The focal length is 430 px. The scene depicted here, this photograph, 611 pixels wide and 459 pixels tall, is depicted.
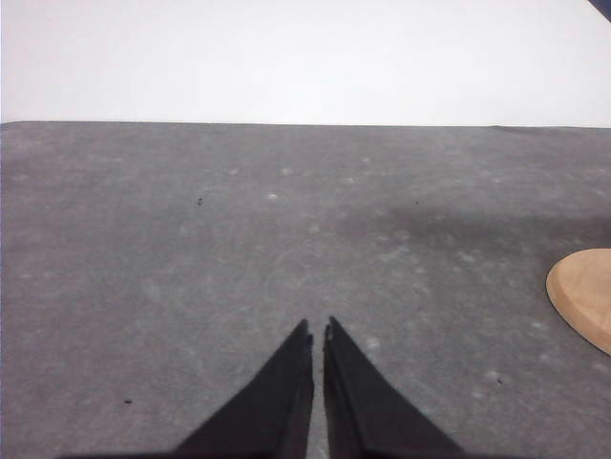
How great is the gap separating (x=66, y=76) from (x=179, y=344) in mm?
555

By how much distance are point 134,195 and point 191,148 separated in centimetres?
15.1

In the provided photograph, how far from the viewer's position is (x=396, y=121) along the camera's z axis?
73.2cm

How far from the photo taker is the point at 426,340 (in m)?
0.298

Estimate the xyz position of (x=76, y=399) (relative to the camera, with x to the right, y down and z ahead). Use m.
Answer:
(-0.136, 0.096, 0.247)

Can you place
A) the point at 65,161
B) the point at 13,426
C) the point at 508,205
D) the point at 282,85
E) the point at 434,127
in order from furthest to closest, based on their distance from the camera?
the point at 434,127 > the point at 282,85 > the point at 65,161 > the point at 508,205 > the point at 13,426

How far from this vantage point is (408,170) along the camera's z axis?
56.3cm

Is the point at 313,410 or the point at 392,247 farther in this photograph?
the point at 392,247

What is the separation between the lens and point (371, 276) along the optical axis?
1.179 feet

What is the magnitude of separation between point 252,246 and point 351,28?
0.429 meters

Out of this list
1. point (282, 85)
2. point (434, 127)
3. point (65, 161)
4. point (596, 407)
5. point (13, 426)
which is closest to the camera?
point (13, 426)

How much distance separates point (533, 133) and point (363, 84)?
292 mm

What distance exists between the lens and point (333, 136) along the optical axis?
670mm

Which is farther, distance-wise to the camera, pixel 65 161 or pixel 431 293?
pixel 65 161

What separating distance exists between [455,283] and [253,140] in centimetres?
39.5

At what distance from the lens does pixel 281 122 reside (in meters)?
0.714

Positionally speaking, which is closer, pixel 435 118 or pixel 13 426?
pixel 13 426

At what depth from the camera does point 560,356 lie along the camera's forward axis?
11.44 inches

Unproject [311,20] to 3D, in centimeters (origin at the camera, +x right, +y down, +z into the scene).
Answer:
(-0.9, -30.9, 64.8)

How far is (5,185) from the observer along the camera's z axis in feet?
1.567

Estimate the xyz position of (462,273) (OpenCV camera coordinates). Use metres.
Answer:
(0.123, 0.038, 0.369)

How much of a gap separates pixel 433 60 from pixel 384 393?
69.5cm

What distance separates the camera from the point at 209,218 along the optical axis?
434 mm
